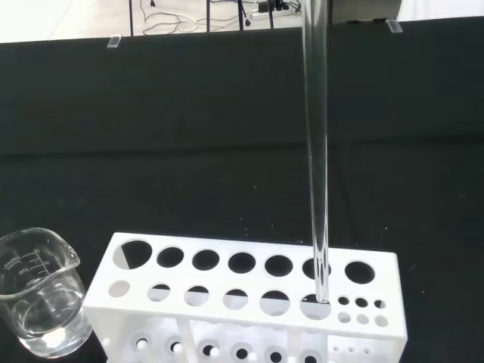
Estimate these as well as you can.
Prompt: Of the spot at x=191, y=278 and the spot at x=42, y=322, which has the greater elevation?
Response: spot at x=191, y=278

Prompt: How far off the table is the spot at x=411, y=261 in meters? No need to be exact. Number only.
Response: 0.00

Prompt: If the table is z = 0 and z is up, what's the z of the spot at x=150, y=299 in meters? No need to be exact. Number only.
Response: 0.09

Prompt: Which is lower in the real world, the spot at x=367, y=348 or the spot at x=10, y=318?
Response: spot at x=367, y=348

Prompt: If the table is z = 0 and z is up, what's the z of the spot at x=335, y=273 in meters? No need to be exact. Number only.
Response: 0.09

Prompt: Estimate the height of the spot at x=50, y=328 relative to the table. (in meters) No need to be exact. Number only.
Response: 0.03

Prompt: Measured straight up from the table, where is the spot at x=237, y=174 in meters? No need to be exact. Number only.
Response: 0.00

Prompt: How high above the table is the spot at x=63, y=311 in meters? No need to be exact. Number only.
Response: 0.04

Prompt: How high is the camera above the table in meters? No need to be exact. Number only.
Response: 0.38

